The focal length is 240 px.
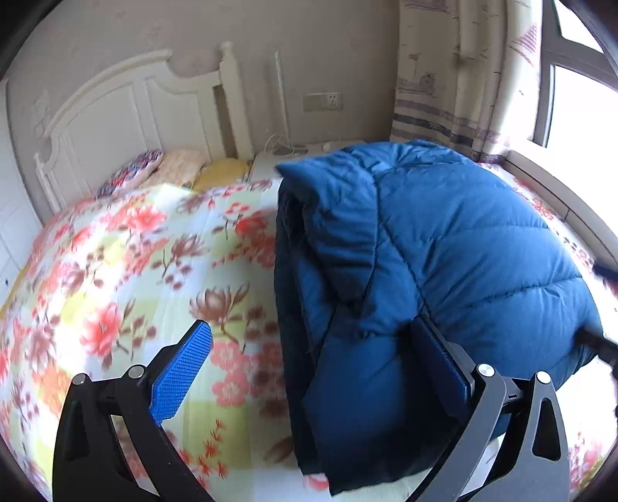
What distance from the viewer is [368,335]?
0.102 m

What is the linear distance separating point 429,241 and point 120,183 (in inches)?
37.52

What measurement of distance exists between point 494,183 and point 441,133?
0.677m

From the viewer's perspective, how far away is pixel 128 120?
2.451 feet

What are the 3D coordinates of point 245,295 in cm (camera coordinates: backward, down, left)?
(-22.6, 3.9, 6.4)

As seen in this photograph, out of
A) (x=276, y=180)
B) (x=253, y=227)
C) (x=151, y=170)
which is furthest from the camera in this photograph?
(x=151, y=170)

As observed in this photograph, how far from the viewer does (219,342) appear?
0.189m

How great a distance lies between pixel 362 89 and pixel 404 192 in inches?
40.37

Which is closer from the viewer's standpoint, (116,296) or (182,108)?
(116,296)

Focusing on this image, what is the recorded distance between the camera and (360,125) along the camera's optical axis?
987 millimetres

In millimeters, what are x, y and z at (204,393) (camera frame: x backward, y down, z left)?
(-154, 110, 85)

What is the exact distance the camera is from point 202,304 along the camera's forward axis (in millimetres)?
221

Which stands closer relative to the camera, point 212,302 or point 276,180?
point 212,302

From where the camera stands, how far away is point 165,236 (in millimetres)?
316

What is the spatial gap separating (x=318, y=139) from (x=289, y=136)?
144mm

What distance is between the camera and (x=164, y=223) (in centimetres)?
34.5

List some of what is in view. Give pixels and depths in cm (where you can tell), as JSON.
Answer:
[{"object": "pillows", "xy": [154, 170], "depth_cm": 76.2}, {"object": "bed", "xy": [135, 270], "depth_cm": 26.7}, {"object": "blue jacket", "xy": [444, 278]}, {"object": "headboard", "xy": [127, 104]}]

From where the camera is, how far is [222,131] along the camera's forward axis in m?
0.900
